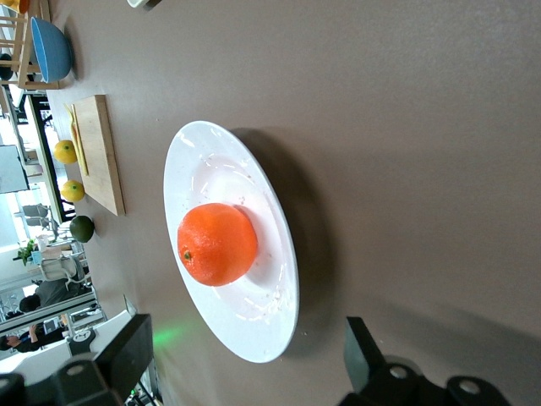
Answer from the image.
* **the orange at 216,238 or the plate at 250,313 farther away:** the plate
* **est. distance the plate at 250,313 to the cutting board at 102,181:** 55.0cm
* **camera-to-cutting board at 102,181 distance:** 71.3cm
